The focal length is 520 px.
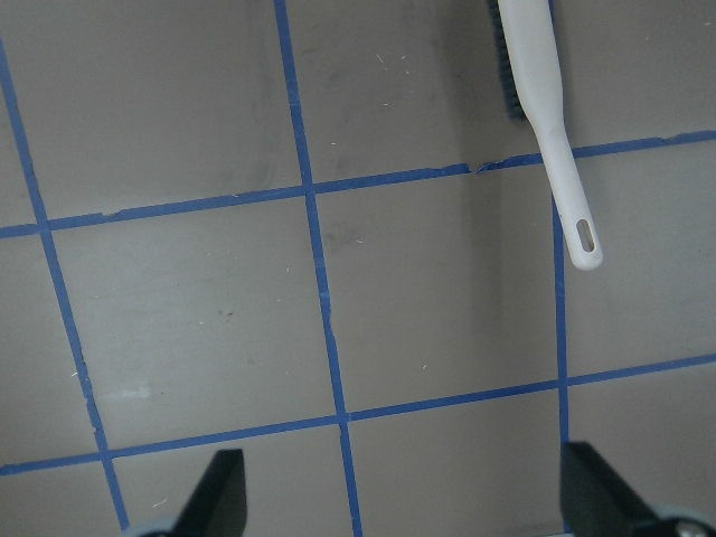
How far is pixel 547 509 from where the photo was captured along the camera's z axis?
59.0 centimetres

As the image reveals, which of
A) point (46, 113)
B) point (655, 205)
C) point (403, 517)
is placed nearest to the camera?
point (46, 113)

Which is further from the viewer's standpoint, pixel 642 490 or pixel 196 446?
pixel 642 490

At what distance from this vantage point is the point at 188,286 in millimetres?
496

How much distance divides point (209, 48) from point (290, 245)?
0.609 ft

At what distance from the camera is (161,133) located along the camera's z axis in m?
0.461

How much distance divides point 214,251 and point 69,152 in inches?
5.93

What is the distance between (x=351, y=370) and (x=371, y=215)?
0.526 feet

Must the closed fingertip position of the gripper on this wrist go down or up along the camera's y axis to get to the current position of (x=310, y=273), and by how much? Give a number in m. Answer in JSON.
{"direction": "up", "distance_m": 0.055}

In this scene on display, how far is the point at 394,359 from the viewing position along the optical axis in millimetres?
531

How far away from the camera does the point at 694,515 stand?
60.7 cm

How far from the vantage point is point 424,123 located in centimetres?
47.8

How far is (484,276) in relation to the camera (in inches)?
20.39

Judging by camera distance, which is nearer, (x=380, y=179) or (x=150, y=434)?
(x=380, y=179)

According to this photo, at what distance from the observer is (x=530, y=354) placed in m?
0.542

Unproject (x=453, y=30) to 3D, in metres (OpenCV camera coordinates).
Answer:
(0.084, -0.213, 0.461)

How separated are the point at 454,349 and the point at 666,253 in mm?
236

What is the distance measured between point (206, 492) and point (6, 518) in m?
0.574

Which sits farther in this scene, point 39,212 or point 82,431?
point 82,431

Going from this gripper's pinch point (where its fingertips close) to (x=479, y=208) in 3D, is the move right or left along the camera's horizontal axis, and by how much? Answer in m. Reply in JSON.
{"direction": "right", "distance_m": 0.104}

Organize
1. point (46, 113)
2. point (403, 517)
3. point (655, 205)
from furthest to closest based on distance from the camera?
1. point (403, 517)
2. point (655, 205)
3. point (46, 113)

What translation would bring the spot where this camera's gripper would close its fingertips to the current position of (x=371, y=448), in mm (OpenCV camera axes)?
(1, 132, 393)

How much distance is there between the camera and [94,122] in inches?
17.90

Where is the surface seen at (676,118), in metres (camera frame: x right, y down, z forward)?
(0.304, -0.146, 0.495)

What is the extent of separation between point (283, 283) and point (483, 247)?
19.9 cm

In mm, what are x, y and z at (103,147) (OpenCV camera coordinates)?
(-227, -109, 460)

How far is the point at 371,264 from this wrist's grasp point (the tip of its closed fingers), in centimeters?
35.1
